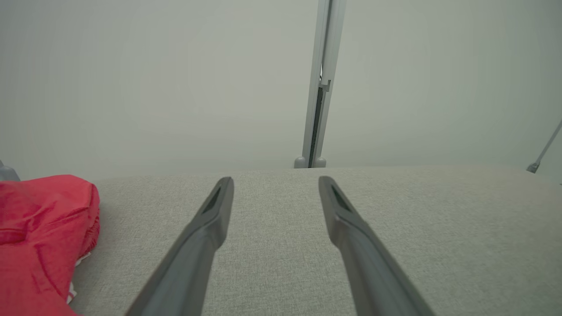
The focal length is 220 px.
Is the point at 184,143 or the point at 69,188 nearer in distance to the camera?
the point at 69,188

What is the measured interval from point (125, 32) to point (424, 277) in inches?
30.97

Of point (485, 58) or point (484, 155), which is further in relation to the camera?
point (484, 155)

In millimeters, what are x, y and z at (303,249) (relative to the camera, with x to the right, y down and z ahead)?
(25, 96, 250)

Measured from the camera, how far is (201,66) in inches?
23.58

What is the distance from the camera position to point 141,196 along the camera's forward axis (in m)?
0.34

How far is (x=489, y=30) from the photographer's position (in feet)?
2.10

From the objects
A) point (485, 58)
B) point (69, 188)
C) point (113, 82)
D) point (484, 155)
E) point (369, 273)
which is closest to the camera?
point (369, 273)

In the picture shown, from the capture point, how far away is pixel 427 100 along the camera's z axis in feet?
2.41

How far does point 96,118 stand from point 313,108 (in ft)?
2.17

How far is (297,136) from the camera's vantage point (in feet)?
2.46

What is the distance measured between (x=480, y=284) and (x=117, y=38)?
2.778 feet

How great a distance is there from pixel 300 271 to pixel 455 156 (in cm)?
96.6

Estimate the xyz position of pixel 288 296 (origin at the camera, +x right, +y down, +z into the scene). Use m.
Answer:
(0.006, 0.123, 0.202)

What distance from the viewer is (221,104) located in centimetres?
65.7

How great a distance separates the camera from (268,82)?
0.65 meters

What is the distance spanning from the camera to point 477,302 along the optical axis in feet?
0.67
